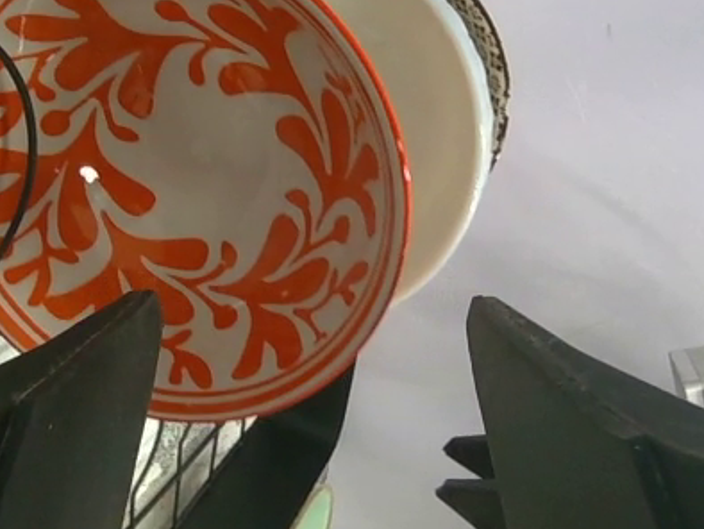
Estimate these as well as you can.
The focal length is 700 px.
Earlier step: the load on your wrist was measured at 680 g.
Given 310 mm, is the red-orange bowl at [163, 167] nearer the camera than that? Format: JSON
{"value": true}

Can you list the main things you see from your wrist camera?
I can see several bowls or dishes close together, a dark wire grid, a thin black cable, my dark gripper fingers and a pale surface.

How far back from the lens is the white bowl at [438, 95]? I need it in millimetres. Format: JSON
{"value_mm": 181}

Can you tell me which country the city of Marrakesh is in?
Marrakesh is in Morocco.

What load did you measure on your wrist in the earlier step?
The load measured on my wrist was 680 g.

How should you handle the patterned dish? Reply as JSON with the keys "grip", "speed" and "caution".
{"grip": "gentle but secure, at the rim", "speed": "slow", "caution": "avoid knocking it against the other dishes"}

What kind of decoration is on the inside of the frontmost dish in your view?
A leafy, floral scroll pattern

